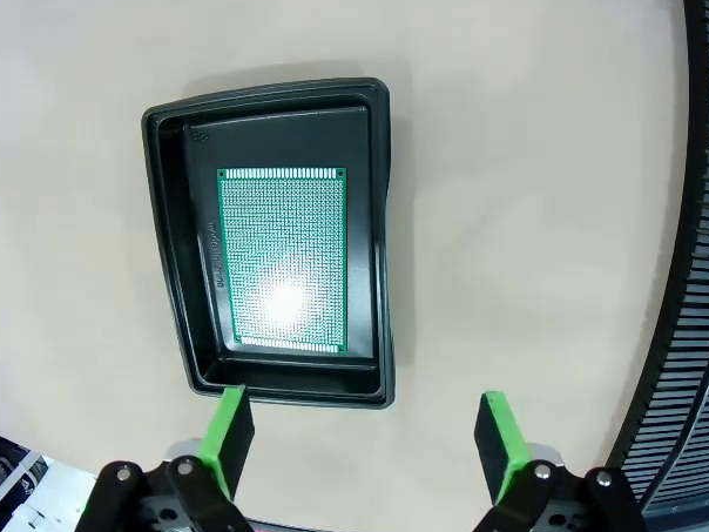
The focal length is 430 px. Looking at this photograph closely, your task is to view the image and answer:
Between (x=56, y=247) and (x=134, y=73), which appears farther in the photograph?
(x=56, y=247)

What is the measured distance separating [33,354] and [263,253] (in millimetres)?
305

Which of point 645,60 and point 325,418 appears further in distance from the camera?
point 325,418

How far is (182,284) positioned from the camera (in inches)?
9.67

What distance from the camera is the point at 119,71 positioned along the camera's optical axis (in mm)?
230

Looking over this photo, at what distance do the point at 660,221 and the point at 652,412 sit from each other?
135mm

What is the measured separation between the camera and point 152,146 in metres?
0.216

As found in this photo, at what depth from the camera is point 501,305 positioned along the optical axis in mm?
246

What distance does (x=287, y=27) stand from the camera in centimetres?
21.0

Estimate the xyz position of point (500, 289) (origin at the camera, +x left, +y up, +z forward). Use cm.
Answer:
(-8.8, -1.4, 24.2)

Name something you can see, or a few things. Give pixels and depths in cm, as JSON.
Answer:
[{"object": "ribbed rack", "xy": [694, 342], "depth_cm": 20.9}, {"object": "green board", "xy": [283, 261], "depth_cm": 25.8}]

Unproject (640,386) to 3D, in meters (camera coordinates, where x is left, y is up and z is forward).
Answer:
(-0.207, -0.085, 0.245)

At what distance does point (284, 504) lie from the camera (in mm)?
342

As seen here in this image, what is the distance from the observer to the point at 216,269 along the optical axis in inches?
10.53

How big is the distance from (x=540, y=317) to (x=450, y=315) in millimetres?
58

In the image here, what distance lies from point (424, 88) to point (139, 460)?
0.421 meters

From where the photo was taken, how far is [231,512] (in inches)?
3.02

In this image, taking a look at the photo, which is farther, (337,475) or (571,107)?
(337,475)
